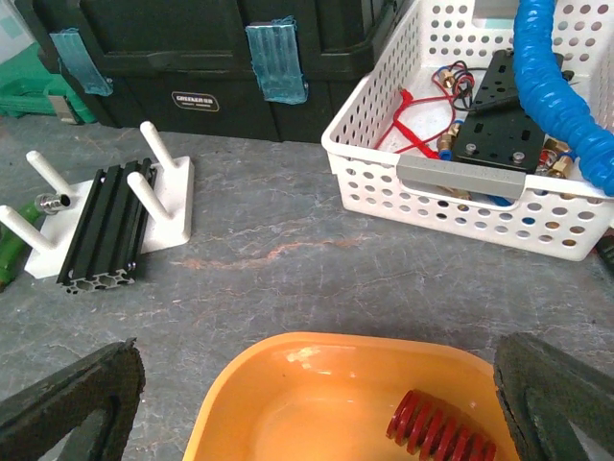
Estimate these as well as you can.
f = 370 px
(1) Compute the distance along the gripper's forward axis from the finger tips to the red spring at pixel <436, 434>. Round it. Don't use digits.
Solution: Six centimetres
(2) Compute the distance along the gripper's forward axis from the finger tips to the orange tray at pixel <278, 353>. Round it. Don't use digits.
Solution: Eight centimetres
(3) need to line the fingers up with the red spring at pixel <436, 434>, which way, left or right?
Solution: Right
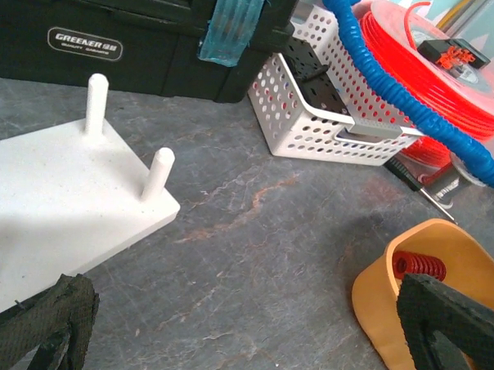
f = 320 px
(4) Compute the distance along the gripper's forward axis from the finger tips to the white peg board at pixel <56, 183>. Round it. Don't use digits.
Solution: Fourteen centimetres
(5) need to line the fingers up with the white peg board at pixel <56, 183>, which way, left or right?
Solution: Left
